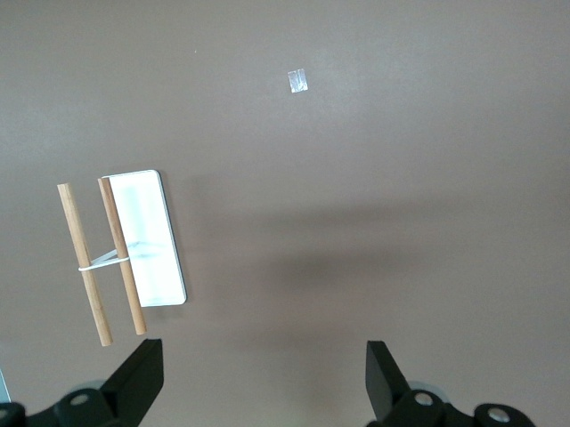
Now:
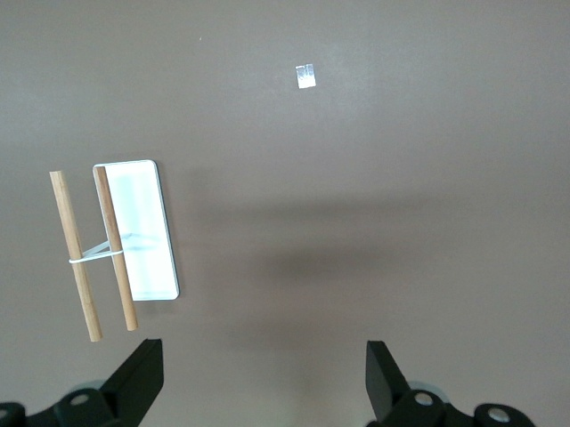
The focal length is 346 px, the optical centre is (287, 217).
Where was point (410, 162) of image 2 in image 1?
[405, 159]
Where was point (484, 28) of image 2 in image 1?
[470, 23]
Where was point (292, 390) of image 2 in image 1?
[301, 390]
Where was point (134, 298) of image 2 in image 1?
[143, 303]
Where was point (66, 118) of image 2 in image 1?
[73, 134]
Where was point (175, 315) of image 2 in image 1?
[183, 319]
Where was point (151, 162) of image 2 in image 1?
[154, 171]
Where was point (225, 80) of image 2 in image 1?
[221, 89]
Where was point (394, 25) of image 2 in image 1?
[381, 26]
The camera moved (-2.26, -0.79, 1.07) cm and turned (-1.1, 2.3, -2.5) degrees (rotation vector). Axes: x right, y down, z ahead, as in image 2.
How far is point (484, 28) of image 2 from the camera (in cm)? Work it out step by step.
In image 1: (470, 23)
Lens distortion: small
With the camera's turn undone = (470, 23) rotated by (1.1, -2.3, 2.5) degrees = (463, 26)
Parallax in x = 463 - 484 = -21 px
Pixels from centre = 463 - 287 = 176 px
Depth = (focal length * move right - pixels from centre * move ahead) / parallax = (346 * (-2.26) - 176 * 1.07) / (-21) = (-781.96 - 188.32) / (-21) = -970.28 / (-21) = 46.2 cm
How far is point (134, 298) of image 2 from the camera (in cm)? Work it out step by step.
In image 1: (143, 303)
Lens distortion: small
With the camera's turn undone = (143, 303) rotated by (1.1, -2.3, 2.5) degrees = (124, 291)
Parallax in x = 124 - 134 = -10 px
Pixels from centre = 124 - 287 = -163 px
Depth = (focal length * move right - pixels from centre * move ahead) / parallax = (346 * (-2.26) - (-163) * 1.07) / (-10) = (-781.96 - (-174.41)) / (-10) = -607.55 / (-10) = 60.8 cm
